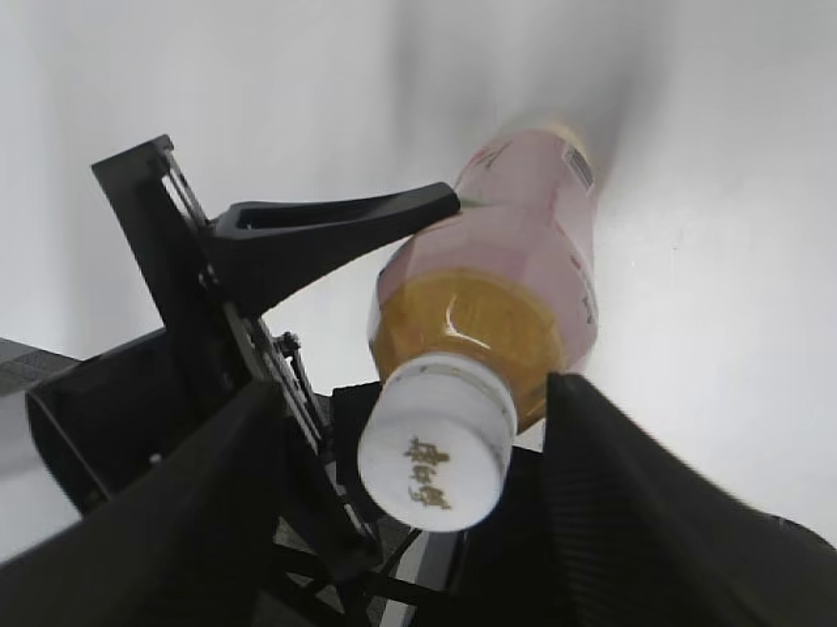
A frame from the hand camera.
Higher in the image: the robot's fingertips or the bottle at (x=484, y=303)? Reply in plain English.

In the image, the bottle at (x=484, y=303) appears higher than the robot's fingertips.

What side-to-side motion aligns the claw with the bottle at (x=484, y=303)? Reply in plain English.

2 centimetres to the right, more or less.

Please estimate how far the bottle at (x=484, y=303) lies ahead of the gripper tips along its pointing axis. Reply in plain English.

About 5 centimetres along the axis.

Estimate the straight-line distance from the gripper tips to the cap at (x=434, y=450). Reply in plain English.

Around 1 centimetre, I'd say.

